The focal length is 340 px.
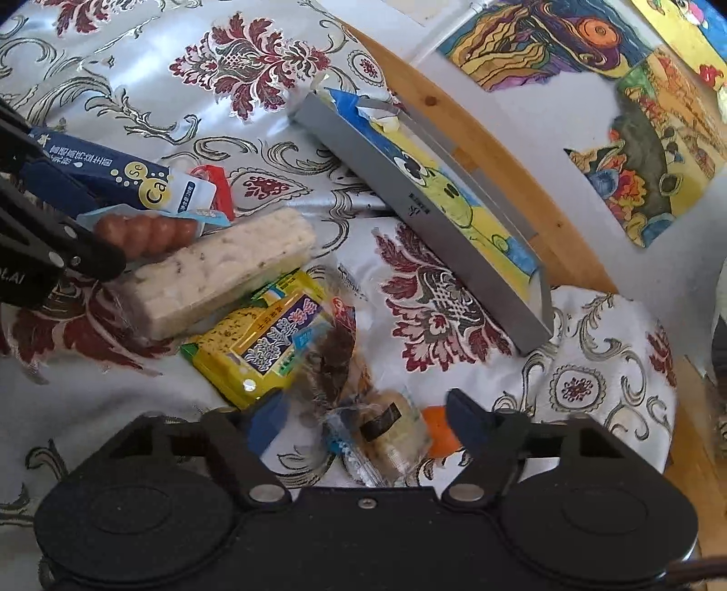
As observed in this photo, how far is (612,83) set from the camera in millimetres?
382

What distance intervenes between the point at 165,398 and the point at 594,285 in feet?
1.931

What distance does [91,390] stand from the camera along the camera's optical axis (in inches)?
3.77

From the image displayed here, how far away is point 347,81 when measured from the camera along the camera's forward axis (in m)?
0.367

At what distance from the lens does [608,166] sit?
45.0 cm

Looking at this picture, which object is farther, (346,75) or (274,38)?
(346,75)

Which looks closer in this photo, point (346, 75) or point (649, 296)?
point (346, 75)

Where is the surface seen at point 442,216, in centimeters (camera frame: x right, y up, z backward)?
(6.7, 8.6, -29.1)

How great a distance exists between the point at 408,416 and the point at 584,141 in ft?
1.883

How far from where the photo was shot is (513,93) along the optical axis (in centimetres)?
46.6

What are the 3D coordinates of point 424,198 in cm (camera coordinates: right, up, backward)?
(5.1, 10.3, -29.0)

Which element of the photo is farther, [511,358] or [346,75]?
[346,75]

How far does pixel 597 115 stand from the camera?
422 mm

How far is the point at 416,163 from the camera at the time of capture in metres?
0.460

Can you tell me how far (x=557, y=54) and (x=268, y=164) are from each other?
55.0 centimetres

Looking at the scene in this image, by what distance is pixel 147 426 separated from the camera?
7.5 cm

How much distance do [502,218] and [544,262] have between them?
0.329ft

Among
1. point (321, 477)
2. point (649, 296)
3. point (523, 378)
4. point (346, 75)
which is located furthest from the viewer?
point (649, 296)

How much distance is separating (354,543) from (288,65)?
0.426m

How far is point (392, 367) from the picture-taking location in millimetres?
247

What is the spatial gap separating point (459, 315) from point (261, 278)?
0.171 meters

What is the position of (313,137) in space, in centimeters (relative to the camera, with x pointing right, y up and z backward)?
(-6.0, 19.5, -33.8)

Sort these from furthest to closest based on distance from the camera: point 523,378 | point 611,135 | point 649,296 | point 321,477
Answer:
point 649,296 → point 611,135 → point 523,378 → point 321,477
